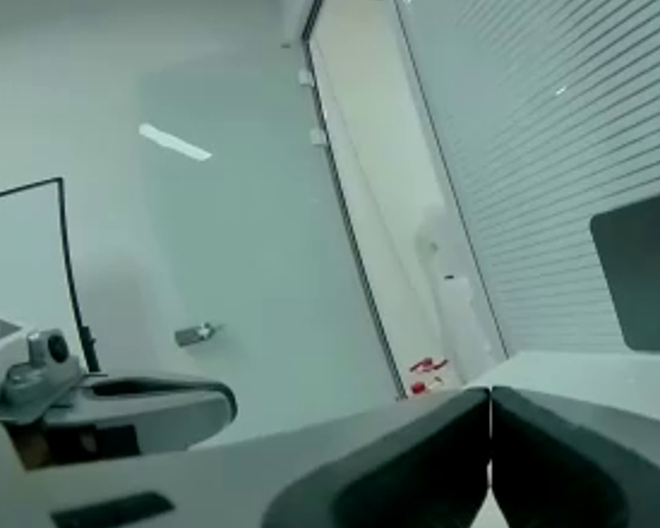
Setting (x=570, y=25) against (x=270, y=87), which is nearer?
(x=570, y=25)

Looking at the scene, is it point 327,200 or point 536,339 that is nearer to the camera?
point 536,339

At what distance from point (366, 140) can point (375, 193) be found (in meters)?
0.32

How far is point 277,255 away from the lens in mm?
1751

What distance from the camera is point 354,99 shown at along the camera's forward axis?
2.06 m

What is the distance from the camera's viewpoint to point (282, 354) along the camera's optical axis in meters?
1.72

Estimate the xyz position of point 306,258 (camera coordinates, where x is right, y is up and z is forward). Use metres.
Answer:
(-0.111, 0.027, 1.759)

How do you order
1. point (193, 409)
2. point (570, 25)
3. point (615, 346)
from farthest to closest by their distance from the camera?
1. point (615, 346)
2. point (570, 25)
3. point (193, 409)

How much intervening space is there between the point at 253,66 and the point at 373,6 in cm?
104.1

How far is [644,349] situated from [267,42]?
2104 mm

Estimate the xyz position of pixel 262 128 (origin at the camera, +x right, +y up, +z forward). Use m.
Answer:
(-0.352, 0.640, 1.785)

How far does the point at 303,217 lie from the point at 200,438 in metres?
1.59

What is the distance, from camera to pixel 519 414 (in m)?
0.09

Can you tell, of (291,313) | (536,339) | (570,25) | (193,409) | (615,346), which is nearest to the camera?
(193,409)

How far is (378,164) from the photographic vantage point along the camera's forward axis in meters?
2.06

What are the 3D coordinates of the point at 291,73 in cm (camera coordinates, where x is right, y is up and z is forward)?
(-25.3, 96.7, 182.2)

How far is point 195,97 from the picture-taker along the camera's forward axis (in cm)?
176.3

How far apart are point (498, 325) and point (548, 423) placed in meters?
0.82

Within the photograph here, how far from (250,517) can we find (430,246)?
212.3cm

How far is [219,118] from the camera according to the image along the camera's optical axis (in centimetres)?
176.6

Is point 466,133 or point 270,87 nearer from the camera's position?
point 466,133

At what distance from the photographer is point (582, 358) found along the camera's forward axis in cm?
54.7

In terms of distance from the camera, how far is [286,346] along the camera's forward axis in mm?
1729
